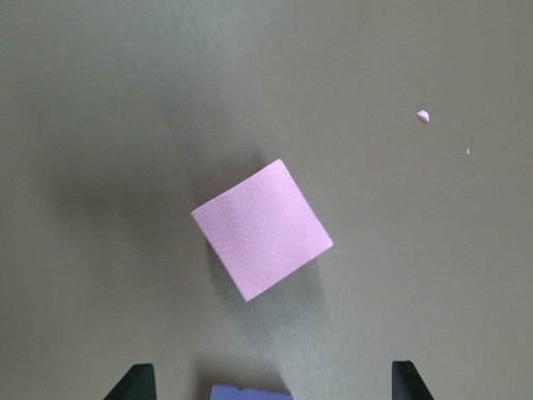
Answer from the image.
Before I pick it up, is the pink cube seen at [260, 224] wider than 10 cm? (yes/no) no
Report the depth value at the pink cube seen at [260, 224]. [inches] about 9.0 in
